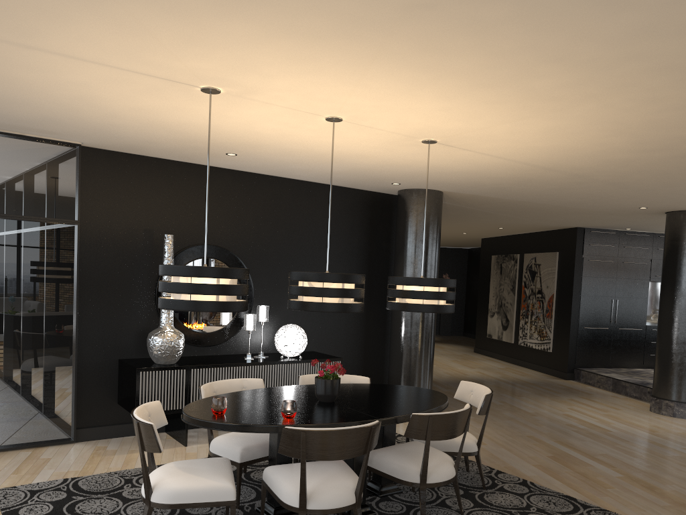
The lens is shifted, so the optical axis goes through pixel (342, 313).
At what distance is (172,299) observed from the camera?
3394 mm

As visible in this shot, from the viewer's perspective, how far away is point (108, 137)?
5.00 meters

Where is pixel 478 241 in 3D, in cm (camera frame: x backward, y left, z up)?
(-1506, -345, 186)

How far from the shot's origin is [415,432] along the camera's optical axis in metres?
3.82

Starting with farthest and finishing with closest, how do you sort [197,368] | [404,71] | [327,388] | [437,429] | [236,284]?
[197,368] → [327,388] → [437,429] → [236,284] → [404,71]

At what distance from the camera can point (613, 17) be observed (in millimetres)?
2361

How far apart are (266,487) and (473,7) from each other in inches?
112

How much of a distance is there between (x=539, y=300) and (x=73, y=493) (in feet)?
30.9

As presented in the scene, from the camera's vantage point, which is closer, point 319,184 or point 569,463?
point 569,463

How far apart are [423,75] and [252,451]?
2.68 metres

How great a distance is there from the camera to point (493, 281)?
13.4 metres

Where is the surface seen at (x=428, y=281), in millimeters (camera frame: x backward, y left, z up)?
(-4393, -634, 239)

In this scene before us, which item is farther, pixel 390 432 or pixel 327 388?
pixel 390 432

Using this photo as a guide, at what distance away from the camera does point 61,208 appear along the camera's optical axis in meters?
5.31

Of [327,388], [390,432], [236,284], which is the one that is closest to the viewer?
[236,284]

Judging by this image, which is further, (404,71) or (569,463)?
(569,463)

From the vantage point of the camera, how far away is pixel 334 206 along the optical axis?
7022 mm

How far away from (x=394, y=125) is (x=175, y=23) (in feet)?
6.24

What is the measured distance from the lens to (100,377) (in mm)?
5626

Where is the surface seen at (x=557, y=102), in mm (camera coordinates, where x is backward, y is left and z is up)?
(-3492, -1268, 1246)

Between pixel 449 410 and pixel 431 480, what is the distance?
3.81 meters

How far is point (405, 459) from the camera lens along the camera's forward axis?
4030mm

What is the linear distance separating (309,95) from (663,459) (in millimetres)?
4945
